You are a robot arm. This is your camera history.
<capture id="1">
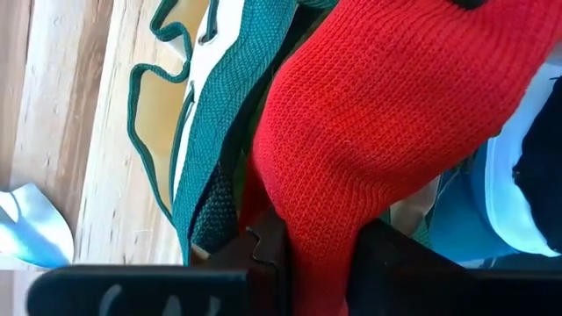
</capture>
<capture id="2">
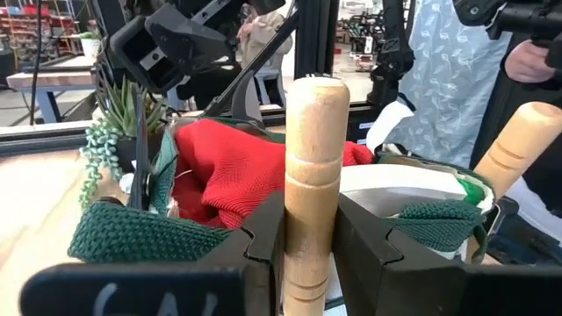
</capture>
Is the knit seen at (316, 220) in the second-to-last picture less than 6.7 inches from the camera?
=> Yep
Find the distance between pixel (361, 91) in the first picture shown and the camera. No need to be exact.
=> Pixel (361, 91) in the first picture shown sits about 3 inches away.
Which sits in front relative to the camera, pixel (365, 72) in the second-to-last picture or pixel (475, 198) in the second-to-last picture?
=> That's pixel (365, 72) in the second-to-last picture.
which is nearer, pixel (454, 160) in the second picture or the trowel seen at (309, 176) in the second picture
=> It looks like the trowel seen at (309, 176) in the second picture is nearer.
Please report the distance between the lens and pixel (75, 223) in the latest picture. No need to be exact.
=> That's 13 inches.
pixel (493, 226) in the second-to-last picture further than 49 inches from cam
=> Nope
